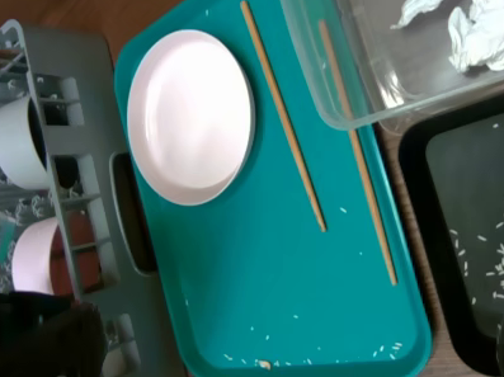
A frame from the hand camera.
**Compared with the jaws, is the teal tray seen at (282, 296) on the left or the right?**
left

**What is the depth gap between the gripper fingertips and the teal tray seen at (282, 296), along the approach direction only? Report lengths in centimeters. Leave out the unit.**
25.6

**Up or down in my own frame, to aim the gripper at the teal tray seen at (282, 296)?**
down

